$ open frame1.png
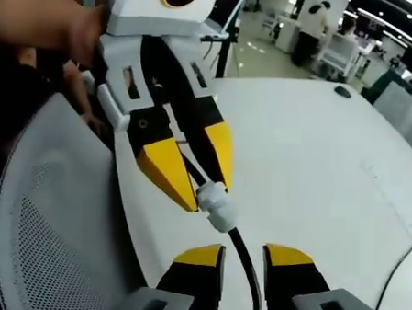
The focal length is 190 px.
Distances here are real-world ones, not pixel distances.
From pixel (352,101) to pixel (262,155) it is 71.6cm.
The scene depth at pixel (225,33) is 48.1cm.
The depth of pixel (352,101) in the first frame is 72.2cm.
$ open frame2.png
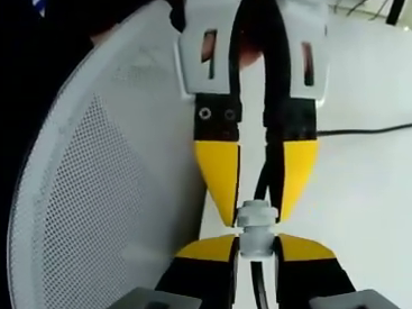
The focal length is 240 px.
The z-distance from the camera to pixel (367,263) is 21.3cm.
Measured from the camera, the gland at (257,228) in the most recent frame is 11.5cm away.
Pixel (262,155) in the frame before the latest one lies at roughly 39.7cm from the camera.
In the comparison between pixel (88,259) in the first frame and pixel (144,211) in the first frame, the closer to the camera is pixel (88,259) in the first frame.
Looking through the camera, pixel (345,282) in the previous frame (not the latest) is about 21.7cm away.
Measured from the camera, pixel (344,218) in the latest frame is 24.3cm away.
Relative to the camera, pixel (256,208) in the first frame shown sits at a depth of 31.4cm.
